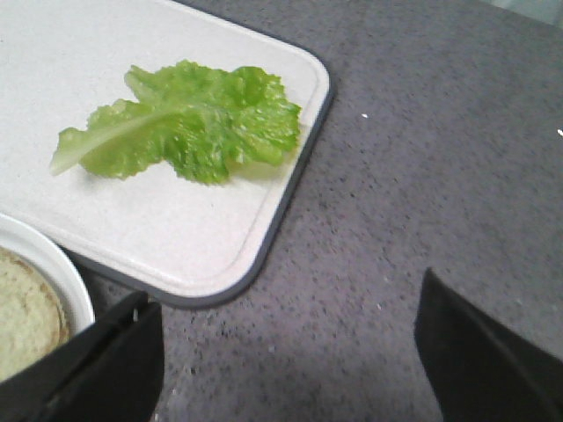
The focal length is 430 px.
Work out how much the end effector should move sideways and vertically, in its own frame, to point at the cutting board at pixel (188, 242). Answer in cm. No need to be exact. Left by 6 cm, down by 5 cm.
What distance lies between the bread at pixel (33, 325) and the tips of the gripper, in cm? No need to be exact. 16 cm.
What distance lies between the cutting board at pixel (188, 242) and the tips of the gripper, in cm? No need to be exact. 16 cm.
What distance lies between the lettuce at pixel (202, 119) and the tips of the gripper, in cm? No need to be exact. 21 cm.
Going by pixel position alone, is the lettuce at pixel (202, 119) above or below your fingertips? Above.
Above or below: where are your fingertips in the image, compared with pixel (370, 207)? Below.
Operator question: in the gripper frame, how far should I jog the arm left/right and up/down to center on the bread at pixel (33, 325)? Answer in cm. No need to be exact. Left by 12 cm, down by 6 cm.
